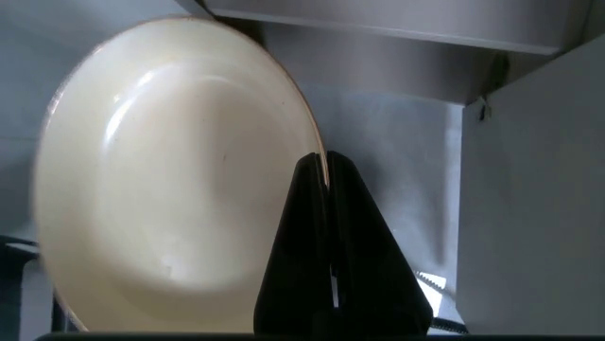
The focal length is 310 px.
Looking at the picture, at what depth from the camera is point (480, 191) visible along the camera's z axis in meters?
0.524

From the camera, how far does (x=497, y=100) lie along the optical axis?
46.1 centimetres

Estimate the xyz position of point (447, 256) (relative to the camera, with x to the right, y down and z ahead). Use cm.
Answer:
(35.2, 20.3, 73.1)

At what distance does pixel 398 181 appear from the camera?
74.3cm

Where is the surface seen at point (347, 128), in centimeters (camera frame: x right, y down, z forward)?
(11.6, -10.6, 76.3)

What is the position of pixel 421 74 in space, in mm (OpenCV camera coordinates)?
(241, -194, 611)

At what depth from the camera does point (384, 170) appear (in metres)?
0.749

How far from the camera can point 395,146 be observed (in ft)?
2.439

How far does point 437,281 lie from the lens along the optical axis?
724mm

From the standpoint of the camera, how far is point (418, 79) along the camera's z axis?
615mm

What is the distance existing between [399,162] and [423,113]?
12.9 cm

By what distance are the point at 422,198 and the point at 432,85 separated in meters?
0.265

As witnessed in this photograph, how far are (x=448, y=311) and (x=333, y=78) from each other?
0.582 meters

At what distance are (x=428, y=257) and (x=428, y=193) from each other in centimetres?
15.6

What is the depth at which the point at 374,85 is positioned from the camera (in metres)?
0.648

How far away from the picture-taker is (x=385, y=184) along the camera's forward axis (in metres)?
0.750

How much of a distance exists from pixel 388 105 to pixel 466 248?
360 mm
